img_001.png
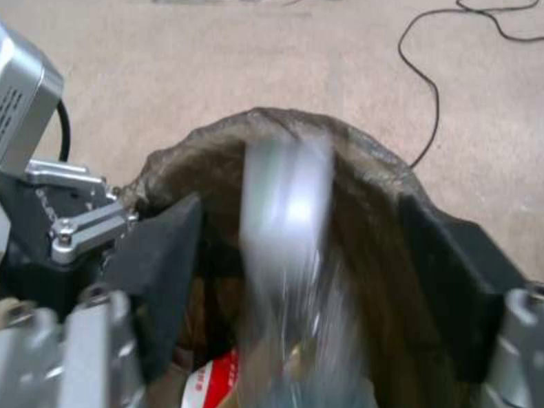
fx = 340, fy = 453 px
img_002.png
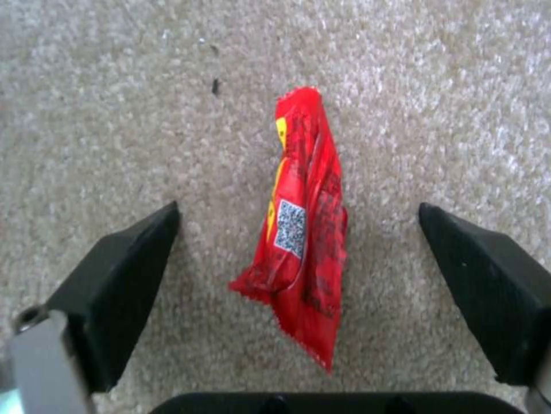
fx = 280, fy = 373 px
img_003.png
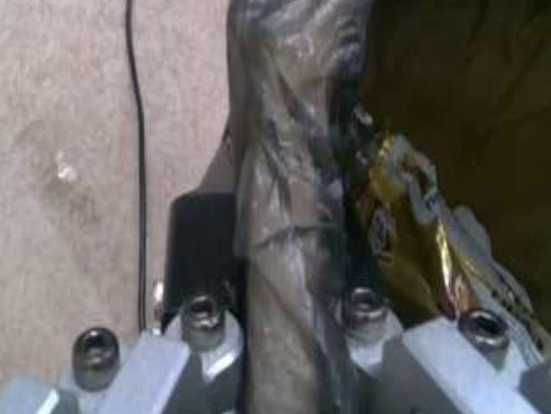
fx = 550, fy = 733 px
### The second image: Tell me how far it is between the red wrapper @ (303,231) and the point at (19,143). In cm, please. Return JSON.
{"estimate_cm": 12.3}

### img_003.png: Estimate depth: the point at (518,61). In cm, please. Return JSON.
{"estimate_cm": 24.5}

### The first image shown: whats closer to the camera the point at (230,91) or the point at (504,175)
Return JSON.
{"estimate": "point at (504,175)"}

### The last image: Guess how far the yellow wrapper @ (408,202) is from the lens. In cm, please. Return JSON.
{"estimate_cm": 29.5}

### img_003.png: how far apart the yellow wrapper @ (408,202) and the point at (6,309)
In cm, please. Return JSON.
{"estimate_cm": 32.4}

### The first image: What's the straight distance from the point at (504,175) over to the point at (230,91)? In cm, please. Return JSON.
{"estimate_cm": 69.2}

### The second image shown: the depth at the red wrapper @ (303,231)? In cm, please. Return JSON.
{"estimate_cm": 10.1}

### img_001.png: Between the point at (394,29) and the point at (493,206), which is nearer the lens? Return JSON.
{"estimate": "point at (493,206)"}

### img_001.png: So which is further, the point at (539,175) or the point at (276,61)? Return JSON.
{"estimate": "point at (276,61)"}

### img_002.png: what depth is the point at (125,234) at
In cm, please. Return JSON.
{"estimate_cm": 9.3}

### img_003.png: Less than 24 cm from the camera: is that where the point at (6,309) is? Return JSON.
{"estimate": false}

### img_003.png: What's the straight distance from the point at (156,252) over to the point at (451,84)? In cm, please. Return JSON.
{"estimate_cm": 28.6}

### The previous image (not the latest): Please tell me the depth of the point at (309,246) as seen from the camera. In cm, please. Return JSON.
{"estimate_cm": 10.6}

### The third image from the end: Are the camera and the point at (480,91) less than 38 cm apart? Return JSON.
{"estimate": false}

